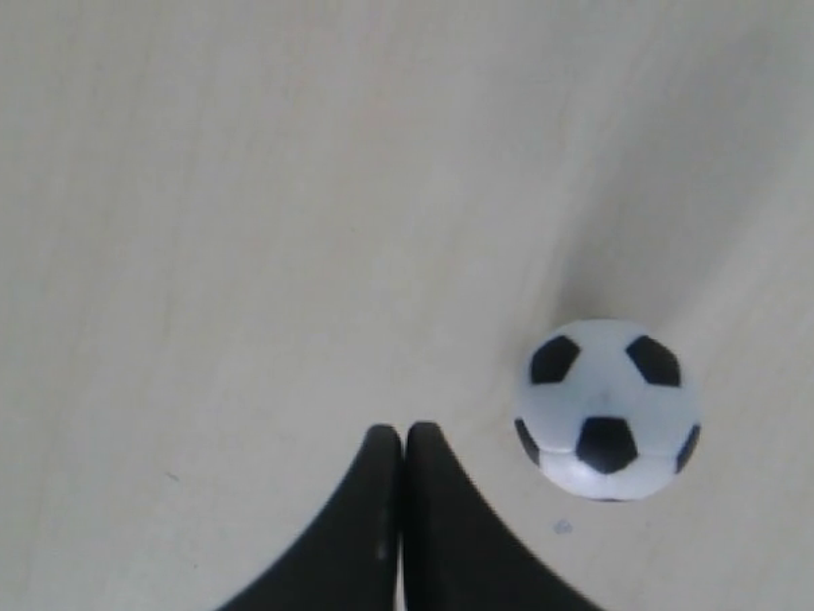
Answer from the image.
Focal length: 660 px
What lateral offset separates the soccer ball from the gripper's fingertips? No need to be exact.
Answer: 0.03 m to the right
